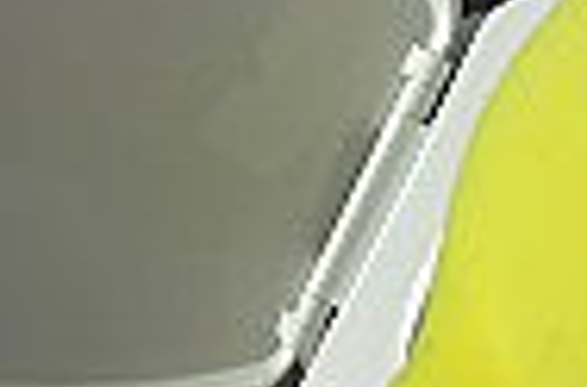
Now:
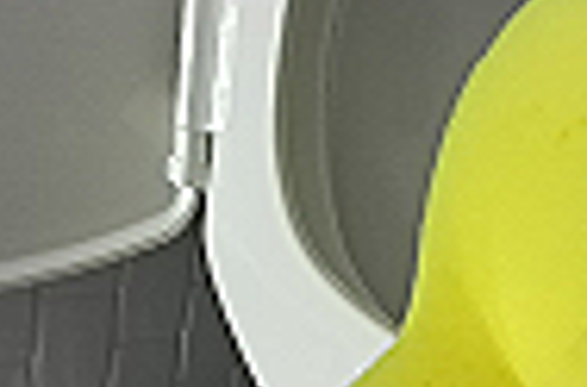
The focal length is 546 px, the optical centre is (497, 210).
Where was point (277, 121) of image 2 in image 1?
[416, 333]
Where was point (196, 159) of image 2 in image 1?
[315, 321]
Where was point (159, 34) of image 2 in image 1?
[323, 202]
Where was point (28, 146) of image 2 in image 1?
[168, 283]
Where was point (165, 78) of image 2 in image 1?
[315, 243]
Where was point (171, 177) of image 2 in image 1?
[280, 334]
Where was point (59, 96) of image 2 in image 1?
[214, 243]
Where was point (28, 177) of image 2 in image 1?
[156, 312]
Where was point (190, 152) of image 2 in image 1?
[310, 316]
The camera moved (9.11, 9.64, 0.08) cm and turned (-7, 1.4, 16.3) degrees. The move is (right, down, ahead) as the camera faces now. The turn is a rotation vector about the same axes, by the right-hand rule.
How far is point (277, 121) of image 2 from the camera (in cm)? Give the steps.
In image 1: (416, 333)
Lens distortion: small
Without the rotation = (416, 333) rotated by (7, -1.4, -16.3) degrees = (432, 285)
Disparity in y = 285 - 121 = 164 px
Pixels from centre = 285 - 210 = 75 px
Depth = (focal length * move down - pixels from centre * move ahead) / disparity = (546 * 9.64 - 75 * 0.08) / 164 = (5263.44 - 6) / 164 = 5257.44 / 164 = 32.1 cm
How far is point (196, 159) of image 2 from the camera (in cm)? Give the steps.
In image 1: (315, 321)
Lens distortion: small
Without the rotation = (315, 321) rotated by (7, -1.4, -16.3) degrees = (333, 302)
Disparity in y = 302 - 159 = 143 px
Pixels from centre = 302 - 210 = 92 px
Depth = (focal length * move down - pixels from centre * move ahead) / disparity = (546 * 9.64 - 92 * 0.08) / 143 = (5263.44 - 7.36) / 143 = 5256.08 / 143 = 36.8 cm
